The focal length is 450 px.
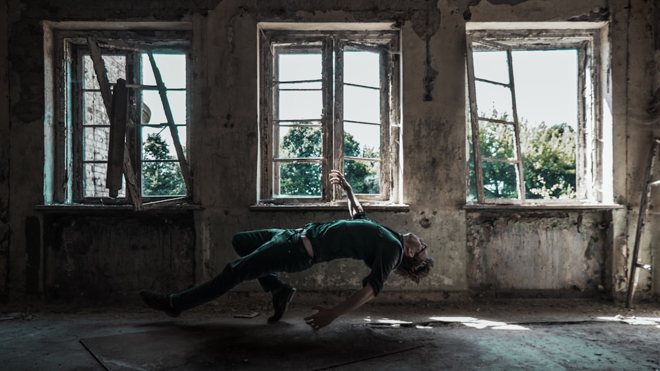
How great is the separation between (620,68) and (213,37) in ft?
12.3

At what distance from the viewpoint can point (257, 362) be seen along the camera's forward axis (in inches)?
98.5

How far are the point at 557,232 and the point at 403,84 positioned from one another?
1.98 meters

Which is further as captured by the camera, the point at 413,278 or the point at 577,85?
the point at 577,85

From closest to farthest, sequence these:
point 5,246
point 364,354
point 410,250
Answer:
point 364,354, point 410,250, point 5,246

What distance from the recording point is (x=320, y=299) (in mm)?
4062

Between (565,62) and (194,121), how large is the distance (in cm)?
367

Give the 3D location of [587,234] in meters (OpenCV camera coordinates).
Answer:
(2.39, 0.45, 4.16)

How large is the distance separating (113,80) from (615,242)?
17.7 feet

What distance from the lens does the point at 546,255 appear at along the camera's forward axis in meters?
4.15

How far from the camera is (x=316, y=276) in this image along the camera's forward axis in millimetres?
4074

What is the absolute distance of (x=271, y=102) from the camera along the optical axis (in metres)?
4.33

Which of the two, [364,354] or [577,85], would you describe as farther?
[577,85]

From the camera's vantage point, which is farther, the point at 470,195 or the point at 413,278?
the point at 470,195

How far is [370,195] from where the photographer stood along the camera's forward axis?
4.37 meters

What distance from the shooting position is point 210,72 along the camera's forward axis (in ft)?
13.4

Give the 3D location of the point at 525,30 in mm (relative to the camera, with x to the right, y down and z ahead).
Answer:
(1889, -1494, 4316)

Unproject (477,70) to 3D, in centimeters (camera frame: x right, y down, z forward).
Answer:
(143, -111, 432)

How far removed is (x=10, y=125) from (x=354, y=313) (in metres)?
3.53

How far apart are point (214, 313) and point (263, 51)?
2445mm

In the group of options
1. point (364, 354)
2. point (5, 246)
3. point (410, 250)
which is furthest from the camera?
point (5, 246)

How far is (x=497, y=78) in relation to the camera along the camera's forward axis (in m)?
4.35

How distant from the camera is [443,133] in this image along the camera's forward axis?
4125mm
